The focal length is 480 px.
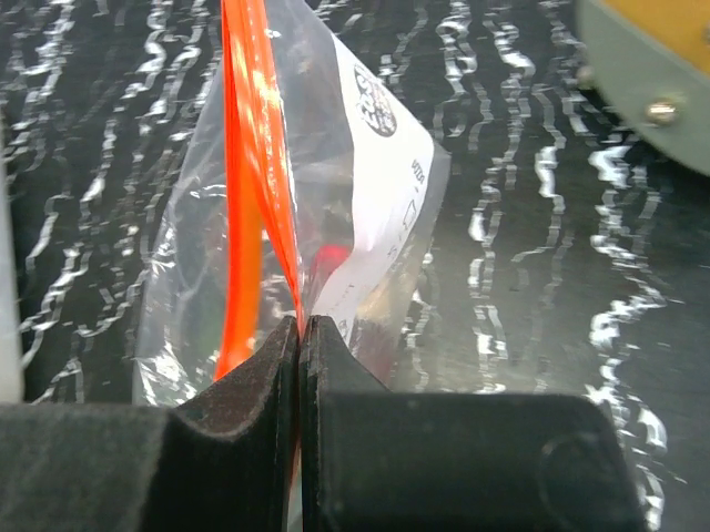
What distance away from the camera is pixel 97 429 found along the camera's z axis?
0.03 metres

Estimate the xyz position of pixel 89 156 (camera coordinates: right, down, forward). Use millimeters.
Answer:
(-272, -112, 476)

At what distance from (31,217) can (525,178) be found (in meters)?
0.47

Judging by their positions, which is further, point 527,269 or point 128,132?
point 128,132

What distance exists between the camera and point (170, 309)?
41.0 centimetres

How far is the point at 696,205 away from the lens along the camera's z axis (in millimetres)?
406

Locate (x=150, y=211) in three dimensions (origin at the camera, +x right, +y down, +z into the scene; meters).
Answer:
(-0.195, -0.052, 0.447)

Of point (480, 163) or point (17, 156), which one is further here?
point (17, 156)

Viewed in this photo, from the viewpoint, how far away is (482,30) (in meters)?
0.49

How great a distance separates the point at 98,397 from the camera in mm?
384

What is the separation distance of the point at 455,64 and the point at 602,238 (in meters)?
0.22

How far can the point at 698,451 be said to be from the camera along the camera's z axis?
34.0 cm

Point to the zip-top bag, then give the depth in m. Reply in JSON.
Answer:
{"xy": [191, 244], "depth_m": 0.434}

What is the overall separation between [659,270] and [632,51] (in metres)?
0.17

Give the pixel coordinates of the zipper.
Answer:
[244,166]

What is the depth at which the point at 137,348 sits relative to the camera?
0.40 meters

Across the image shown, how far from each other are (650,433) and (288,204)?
1.127 ft

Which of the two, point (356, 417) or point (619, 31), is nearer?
point (356, 417)

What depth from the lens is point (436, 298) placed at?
1.293ft
